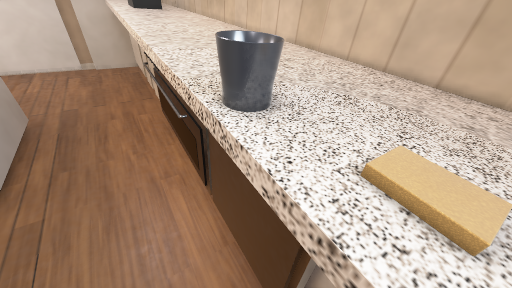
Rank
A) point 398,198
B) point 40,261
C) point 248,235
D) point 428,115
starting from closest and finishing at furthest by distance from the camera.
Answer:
point 398,198, point 428,115, point 248,235, point 40,261

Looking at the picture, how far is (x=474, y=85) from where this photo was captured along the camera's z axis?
0.621 m

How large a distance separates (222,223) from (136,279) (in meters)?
0.496

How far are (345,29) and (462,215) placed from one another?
90.6 cm

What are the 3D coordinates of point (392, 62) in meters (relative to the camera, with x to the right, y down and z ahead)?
(0.523, -0.312, 0.787)

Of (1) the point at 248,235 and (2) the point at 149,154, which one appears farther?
(2) the point at 149,154

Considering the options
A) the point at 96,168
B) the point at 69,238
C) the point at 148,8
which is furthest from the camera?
the point at 148,8

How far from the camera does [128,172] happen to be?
156.7 cm

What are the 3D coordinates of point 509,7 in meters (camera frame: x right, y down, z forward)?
(0.656, -0.353, 0.532)

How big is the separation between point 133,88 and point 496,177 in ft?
10.985

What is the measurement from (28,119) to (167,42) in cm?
214.6

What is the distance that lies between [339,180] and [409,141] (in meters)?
0.216

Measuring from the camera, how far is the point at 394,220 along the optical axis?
250 millimetres

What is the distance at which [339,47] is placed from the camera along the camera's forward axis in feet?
3.118

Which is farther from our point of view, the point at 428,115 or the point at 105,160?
the point at 105,160

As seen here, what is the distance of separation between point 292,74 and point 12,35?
4.006m

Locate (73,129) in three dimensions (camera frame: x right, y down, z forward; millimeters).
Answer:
(-1738, -138, 1955)

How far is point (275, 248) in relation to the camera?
69.2 cm

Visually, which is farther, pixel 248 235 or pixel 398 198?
pixel 248 235

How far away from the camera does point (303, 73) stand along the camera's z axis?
28.37 inches

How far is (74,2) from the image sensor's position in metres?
2.798

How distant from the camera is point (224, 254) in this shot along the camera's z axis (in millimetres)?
1133

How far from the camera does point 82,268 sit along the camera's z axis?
3.360 ft
